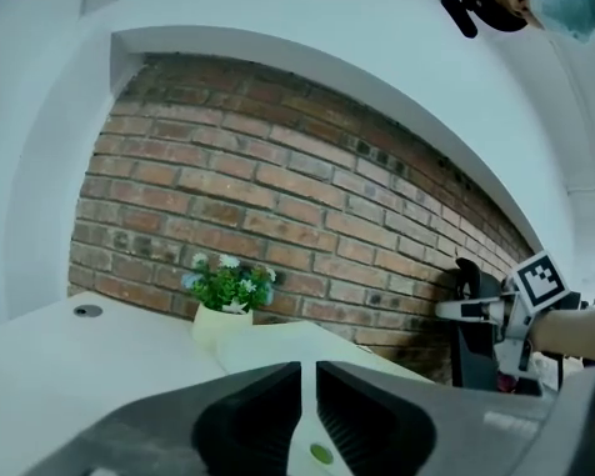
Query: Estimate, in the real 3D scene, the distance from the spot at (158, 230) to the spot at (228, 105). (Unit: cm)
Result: about 35.6 cm
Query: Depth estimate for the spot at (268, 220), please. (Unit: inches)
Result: about 17.5 in
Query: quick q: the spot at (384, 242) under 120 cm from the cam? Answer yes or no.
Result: yes
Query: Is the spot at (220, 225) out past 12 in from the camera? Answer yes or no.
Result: yes
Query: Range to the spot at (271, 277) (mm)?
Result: about 413 mm
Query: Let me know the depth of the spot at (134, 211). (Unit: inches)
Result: about 15.0 in
